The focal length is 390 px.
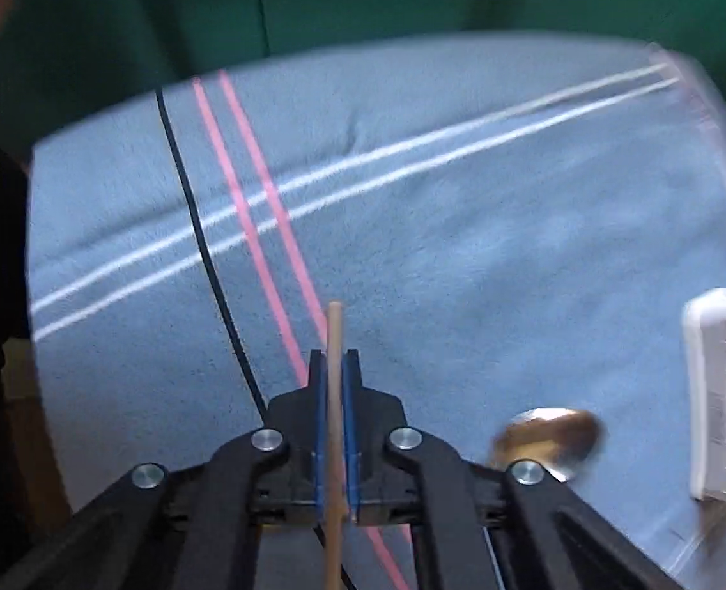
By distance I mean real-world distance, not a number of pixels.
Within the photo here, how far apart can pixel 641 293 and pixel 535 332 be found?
0.07 meters

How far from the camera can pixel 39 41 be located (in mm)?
315

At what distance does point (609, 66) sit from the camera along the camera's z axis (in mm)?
189

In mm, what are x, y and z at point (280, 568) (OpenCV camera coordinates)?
(-32, 116, 134)

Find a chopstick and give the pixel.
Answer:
[334, 424]

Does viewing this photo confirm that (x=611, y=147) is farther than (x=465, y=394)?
Yes

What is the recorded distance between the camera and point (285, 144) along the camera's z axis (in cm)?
15.7

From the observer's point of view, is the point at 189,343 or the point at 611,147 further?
the point at 611,147

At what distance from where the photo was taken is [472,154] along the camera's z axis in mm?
167

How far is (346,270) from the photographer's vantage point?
0.15 metres

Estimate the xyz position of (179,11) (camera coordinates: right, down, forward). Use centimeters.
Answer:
(-25.0, -39.0, 39.5)

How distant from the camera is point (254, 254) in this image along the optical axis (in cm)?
15.0

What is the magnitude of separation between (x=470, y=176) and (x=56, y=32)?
1.883 feet

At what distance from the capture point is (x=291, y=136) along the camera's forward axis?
158 millimetres

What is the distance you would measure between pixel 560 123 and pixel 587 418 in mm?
149

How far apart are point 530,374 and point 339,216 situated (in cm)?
10.5

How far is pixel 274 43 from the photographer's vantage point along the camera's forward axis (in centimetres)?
52.4

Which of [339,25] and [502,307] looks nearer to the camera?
[502,307]
